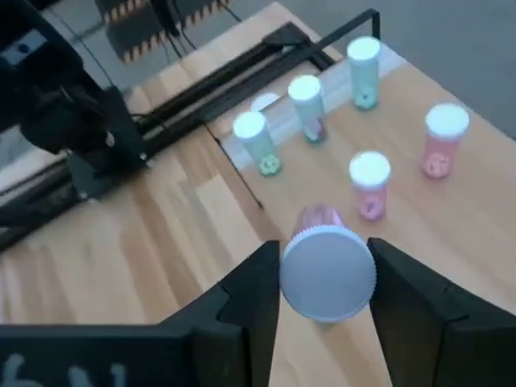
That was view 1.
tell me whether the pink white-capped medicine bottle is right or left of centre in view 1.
Right.
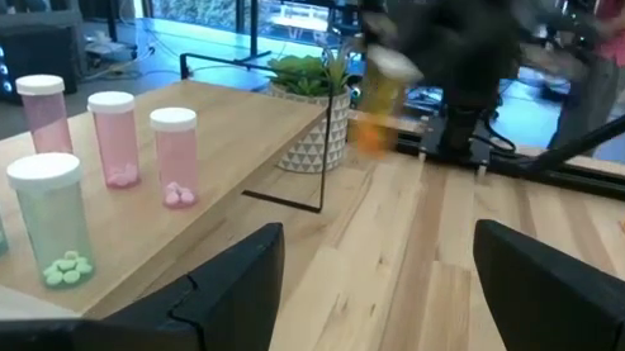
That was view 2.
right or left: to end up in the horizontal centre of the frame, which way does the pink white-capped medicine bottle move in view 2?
Right.
